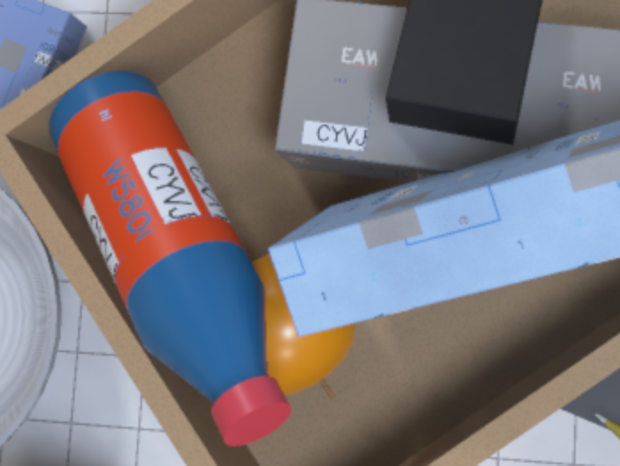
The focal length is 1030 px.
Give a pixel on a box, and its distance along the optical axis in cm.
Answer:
[469,34], 45.2 cm

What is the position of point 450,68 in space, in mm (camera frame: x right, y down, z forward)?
(61, -72, 449)

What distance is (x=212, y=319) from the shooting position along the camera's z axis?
424mm

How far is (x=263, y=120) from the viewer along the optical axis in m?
0.550

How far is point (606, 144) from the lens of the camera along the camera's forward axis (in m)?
0.391

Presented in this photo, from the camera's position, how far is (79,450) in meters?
0.554

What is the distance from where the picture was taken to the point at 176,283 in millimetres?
427

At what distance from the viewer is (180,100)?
0.557 m

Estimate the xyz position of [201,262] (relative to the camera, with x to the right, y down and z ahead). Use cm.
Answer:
(-4.5, 1.2, 43.1)

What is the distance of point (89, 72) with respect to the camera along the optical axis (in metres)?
0.489

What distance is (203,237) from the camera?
0.440m
